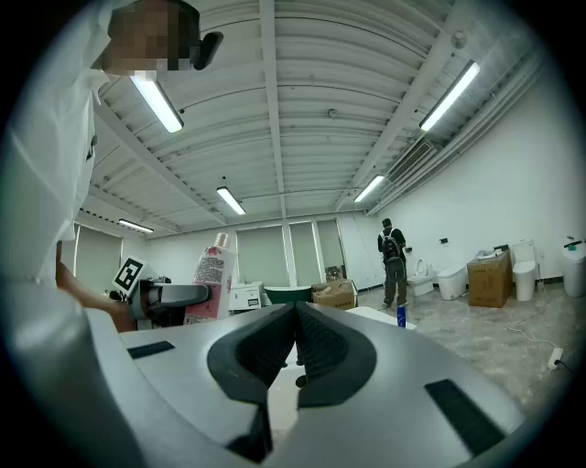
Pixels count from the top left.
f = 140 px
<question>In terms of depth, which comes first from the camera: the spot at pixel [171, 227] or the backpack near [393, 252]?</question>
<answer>The backpack near [393, 252].</answer>
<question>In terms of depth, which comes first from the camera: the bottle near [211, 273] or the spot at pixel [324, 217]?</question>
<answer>The bottle near [211, 273].</answer>
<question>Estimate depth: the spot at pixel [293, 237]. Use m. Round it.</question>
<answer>4.48 m.</answer>
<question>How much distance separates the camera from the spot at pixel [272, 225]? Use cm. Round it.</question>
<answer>449 cm.</answer>
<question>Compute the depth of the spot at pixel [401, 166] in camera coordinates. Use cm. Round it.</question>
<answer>230 cm.</answer>
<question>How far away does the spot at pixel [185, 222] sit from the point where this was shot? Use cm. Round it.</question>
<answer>372 cm.</answer>
